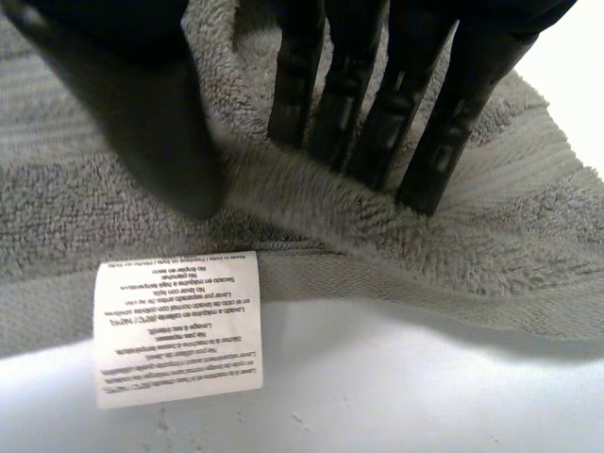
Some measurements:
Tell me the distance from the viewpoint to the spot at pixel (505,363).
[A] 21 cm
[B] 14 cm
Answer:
B
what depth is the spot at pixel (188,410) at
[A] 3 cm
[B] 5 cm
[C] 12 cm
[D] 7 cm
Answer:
C
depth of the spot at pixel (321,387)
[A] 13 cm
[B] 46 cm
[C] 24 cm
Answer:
A
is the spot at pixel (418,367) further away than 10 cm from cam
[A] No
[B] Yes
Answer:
B
